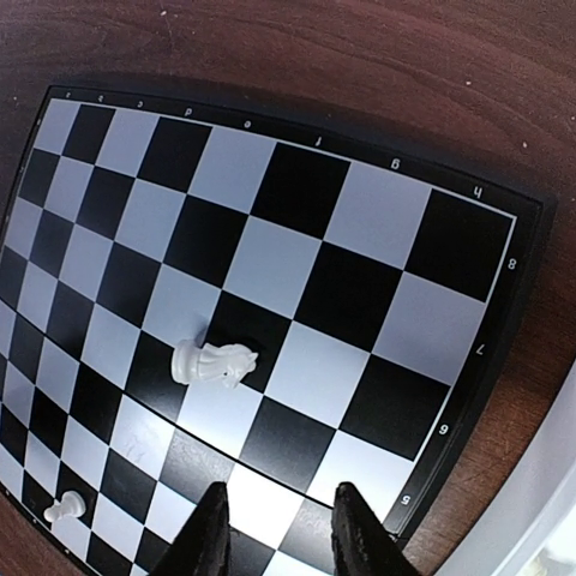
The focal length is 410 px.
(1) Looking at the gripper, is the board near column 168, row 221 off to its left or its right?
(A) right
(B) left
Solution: (B) left
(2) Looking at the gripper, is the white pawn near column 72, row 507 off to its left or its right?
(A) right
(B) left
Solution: (B) left
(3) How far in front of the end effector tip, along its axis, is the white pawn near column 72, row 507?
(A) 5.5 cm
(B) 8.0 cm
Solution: (A) 5.5 cm
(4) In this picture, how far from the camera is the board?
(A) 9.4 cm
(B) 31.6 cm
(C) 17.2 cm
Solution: (C) 17.2 cm
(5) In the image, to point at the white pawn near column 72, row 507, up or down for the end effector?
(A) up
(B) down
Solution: (B) down
